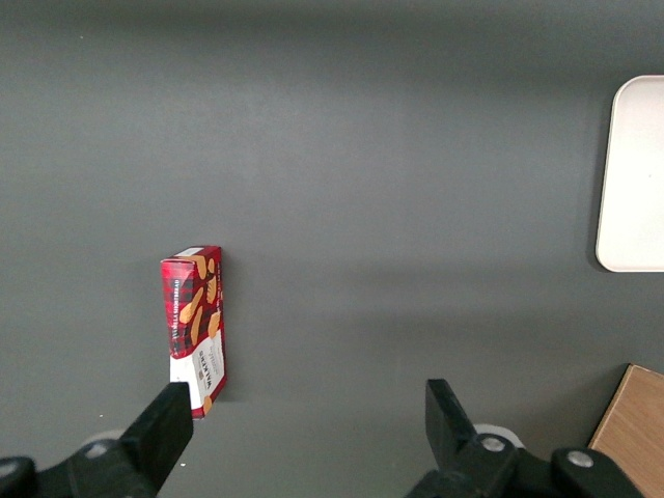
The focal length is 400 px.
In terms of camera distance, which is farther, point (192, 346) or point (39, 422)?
point (39, 422)

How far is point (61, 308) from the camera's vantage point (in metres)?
0.548

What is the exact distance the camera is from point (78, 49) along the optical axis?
1.637 ft

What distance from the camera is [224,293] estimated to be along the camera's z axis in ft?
1.811

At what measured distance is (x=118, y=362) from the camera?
562mm

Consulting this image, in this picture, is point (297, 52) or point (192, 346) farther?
point (297, 52)

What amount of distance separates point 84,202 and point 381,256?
0.400m

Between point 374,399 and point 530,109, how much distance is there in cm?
44.8

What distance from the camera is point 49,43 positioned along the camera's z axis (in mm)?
497

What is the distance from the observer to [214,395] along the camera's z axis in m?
0.538

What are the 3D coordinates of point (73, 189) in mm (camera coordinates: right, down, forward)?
(-344, -86, 526)

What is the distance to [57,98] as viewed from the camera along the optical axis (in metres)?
0.508

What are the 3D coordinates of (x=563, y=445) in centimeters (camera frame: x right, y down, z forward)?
(36.0, 30.1, 62.9)

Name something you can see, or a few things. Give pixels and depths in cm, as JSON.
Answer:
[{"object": "red biscuit box", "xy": [196, 328], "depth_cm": 47.6}, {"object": "tray", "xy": [629, 175], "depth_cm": 53.2}]

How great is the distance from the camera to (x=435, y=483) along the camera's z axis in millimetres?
81

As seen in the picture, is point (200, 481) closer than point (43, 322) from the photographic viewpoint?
No

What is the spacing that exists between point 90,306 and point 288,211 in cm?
30.3

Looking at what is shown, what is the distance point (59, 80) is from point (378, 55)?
403mm
